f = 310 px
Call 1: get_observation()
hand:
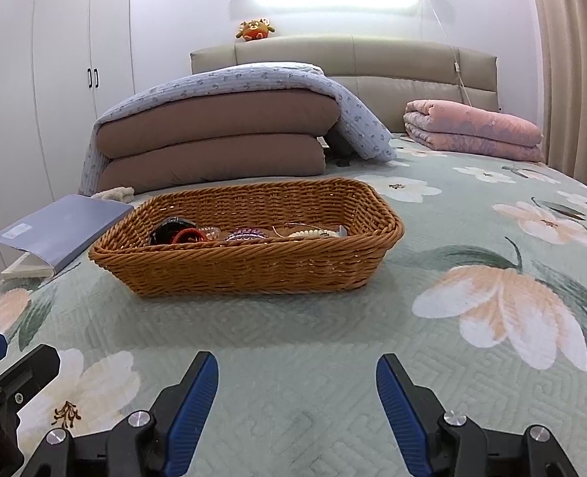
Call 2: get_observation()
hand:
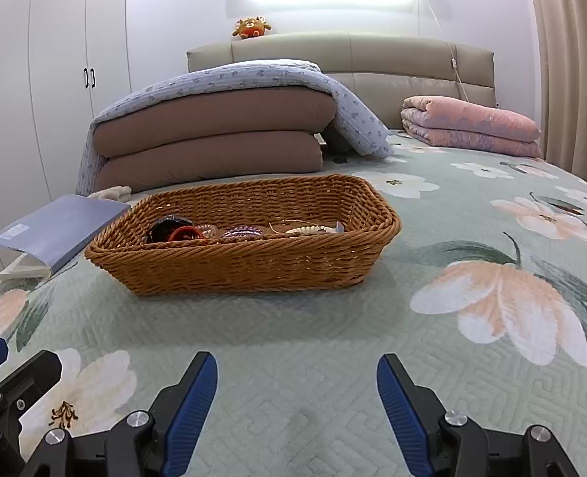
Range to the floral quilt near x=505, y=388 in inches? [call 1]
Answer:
about 6.0in
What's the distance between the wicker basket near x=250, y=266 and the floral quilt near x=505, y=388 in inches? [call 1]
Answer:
about 8.5in
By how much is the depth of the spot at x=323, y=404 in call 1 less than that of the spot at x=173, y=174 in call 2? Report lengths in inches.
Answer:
21.6in
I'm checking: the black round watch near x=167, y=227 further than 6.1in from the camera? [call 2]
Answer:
yes
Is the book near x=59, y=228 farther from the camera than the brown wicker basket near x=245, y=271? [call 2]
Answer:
yes
